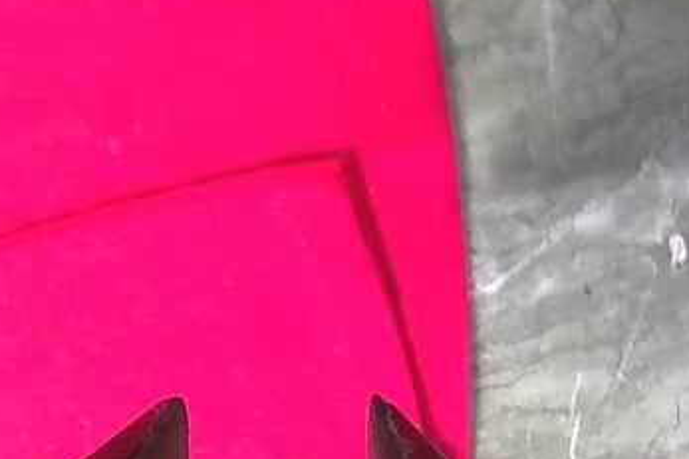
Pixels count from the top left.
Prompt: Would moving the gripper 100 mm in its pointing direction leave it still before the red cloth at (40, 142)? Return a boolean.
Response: False

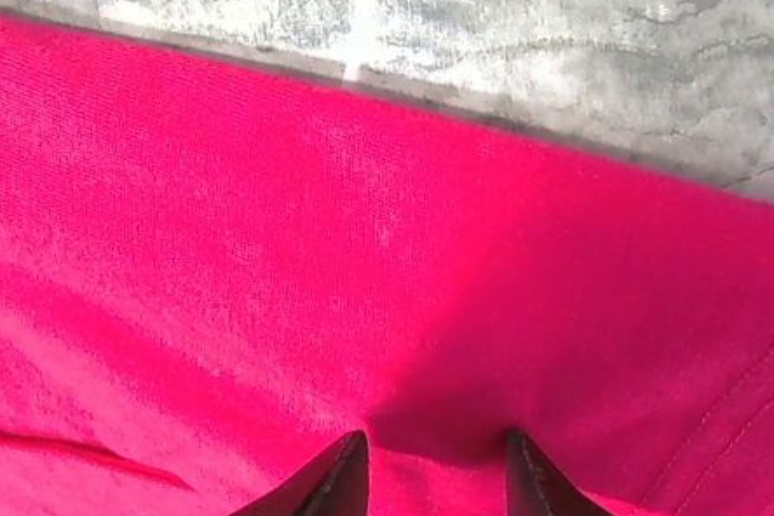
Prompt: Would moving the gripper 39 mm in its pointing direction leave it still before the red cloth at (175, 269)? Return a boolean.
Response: False

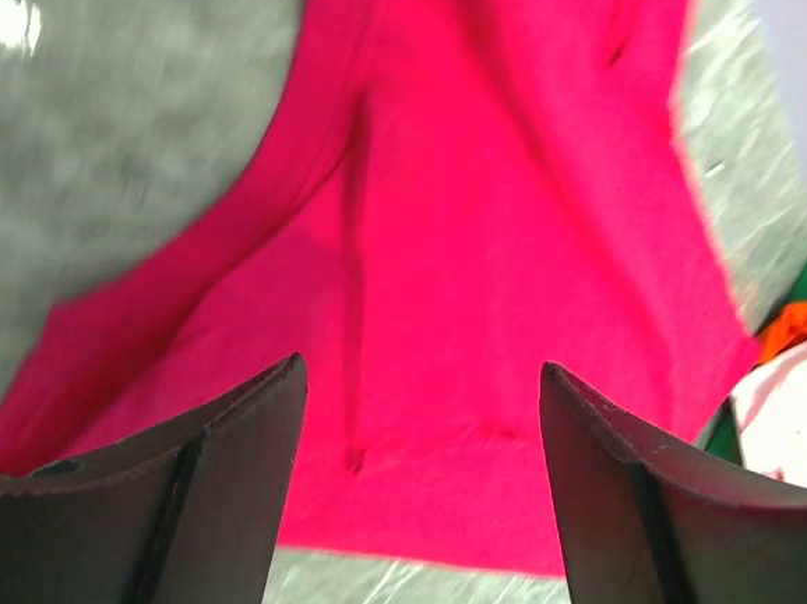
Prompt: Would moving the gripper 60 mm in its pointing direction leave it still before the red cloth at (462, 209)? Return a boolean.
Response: True

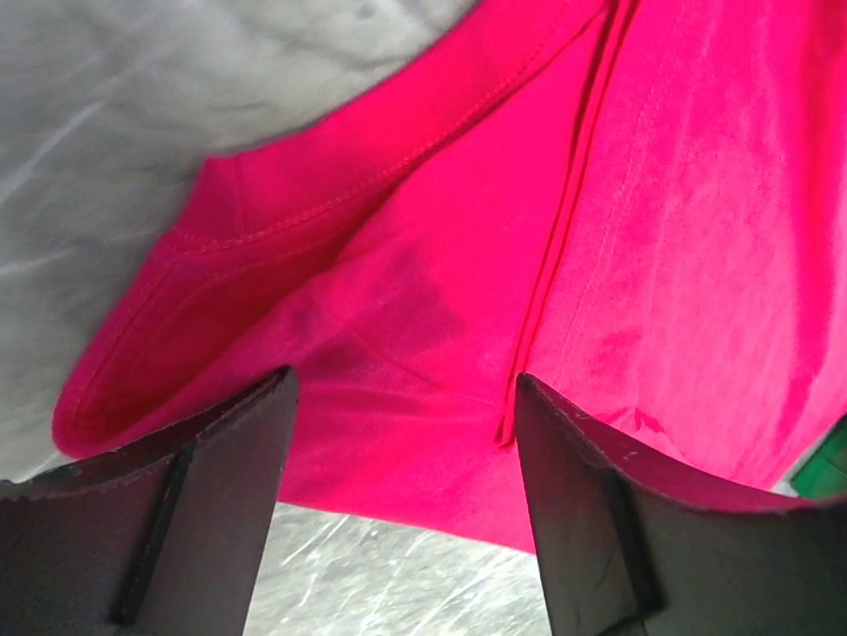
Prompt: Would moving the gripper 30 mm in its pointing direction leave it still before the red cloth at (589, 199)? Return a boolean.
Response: True

